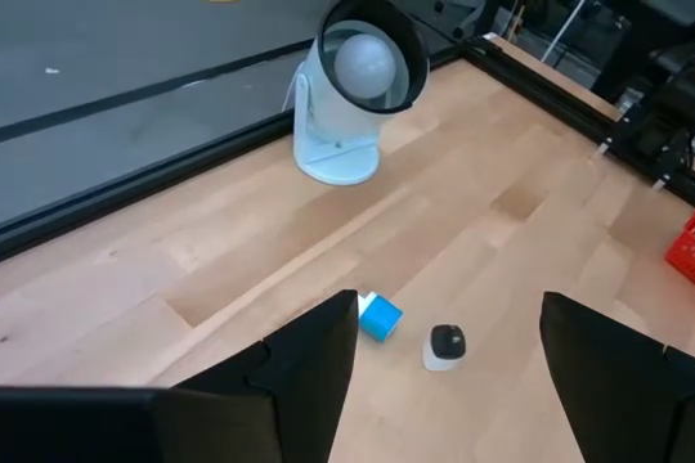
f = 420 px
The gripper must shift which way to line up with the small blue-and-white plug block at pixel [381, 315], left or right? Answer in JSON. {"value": "left"}
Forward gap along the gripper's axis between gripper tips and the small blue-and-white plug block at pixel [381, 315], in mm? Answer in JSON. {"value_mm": 220}
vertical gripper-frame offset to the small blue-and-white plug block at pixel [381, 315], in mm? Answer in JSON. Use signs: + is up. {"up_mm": -134}
